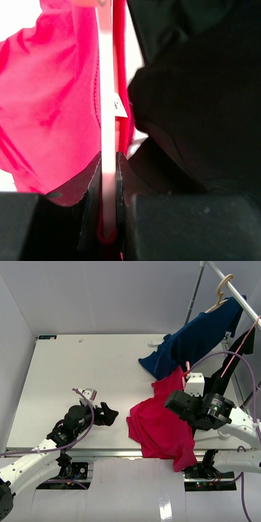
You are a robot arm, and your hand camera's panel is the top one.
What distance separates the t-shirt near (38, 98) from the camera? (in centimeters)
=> 31.6cm
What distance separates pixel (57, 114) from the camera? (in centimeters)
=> 32.3cm
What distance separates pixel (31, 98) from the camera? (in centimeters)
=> 31.4cm
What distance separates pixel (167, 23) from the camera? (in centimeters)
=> 34.5cm
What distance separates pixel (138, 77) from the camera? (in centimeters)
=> 32.5cm
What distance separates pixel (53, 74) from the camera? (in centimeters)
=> 32.0cm
